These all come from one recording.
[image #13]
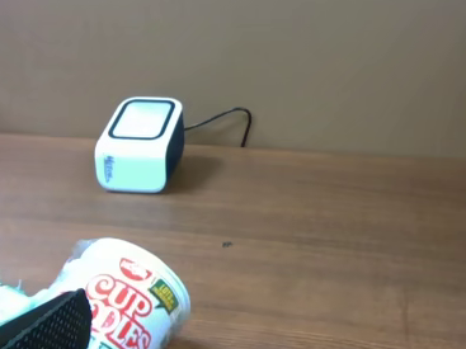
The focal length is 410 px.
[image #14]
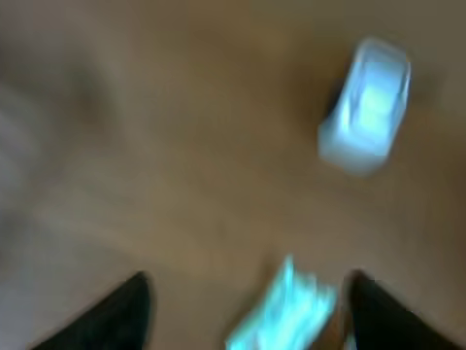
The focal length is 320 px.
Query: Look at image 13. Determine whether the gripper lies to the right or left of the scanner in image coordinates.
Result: right
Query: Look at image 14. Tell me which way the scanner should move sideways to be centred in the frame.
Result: left
